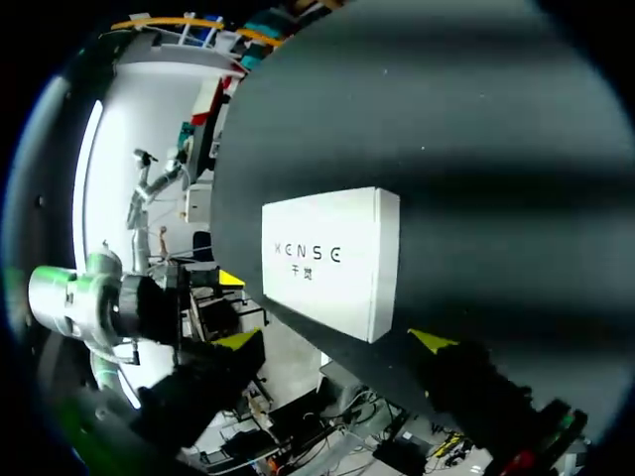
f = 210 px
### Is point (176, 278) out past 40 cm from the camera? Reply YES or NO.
NO.

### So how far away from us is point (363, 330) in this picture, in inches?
Around 7.5 in.

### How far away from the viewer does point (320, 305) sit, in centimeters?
Estimated at 23.0 cm.

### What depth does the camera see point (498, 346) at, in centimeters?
Estimated at 12.9 cm.

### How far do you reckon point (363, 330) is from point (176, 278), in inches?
Estimated: 9.2 in.

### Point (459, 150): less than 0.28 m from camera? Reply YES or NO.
YES.

